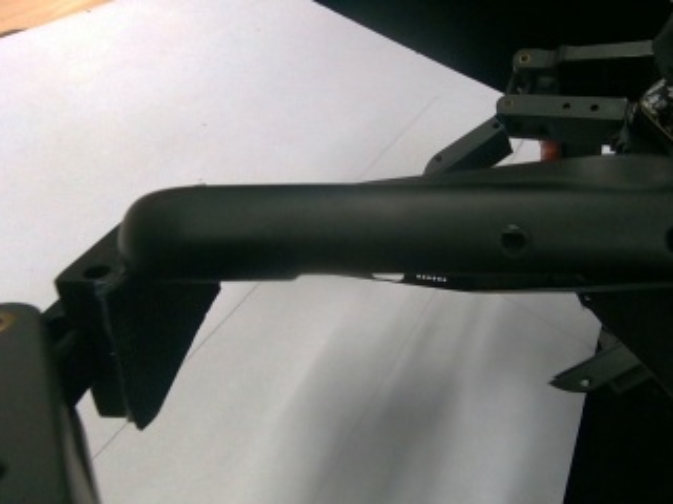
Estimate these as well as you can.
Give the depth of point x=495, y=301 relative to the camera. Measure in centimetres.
Somewhere near 29.8 cm.
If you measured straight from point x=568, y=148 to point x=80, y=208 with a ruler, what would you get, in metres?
It comes to 0.276 m.
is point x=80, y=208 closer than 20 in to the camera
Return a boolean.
true
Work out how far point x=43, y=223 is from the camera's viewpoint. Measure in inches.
It's 11.1 in away.
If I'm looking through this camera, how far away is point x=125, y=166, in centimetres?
Roughly 31.8 cm.
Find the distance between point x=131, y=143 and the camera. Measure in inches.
I'd estimate 13.1 in.
